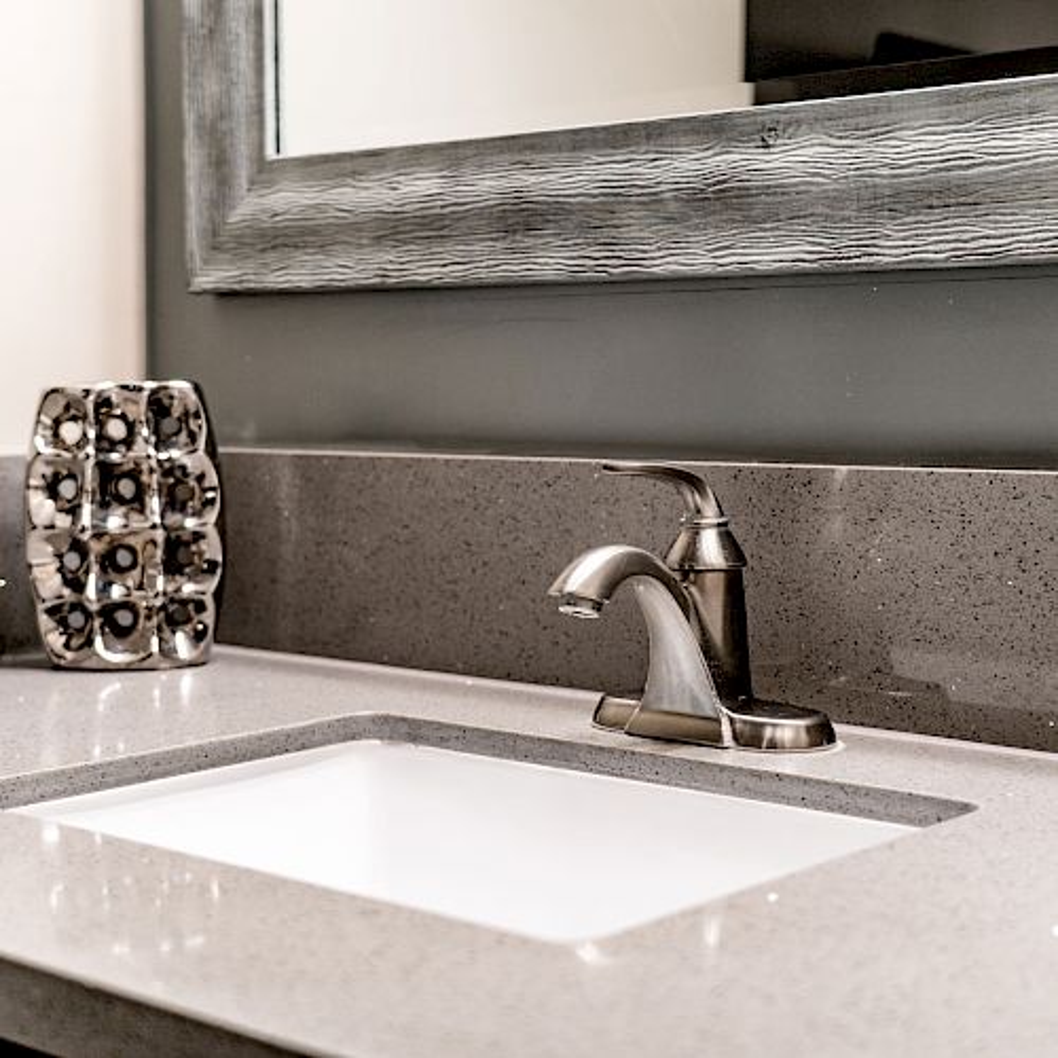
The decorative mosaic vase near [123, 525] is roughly eleven centimetres across.
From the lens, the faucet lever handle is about one hundred thirty-five centimetres away.
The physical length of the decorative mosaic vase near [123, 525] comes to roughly sixteen centimetres.
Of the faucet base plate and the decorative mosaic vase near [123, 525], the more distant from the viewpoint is the decorative mosaic vase.
